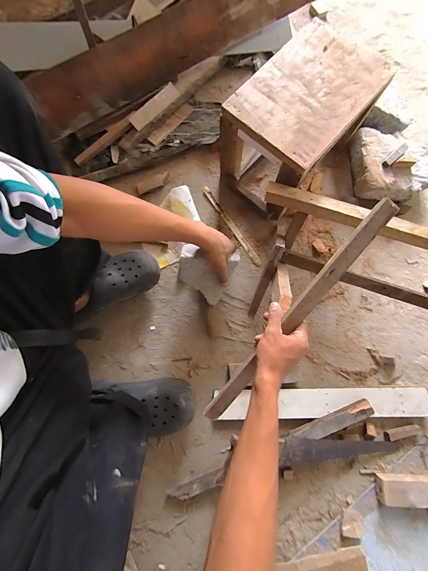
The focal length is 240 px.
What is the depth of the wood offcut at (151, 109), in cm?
68.2
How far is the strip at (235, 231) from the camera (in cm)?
66.8
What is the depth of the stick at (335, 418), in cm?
54.1
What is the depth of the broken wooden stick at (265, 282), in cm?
56.5
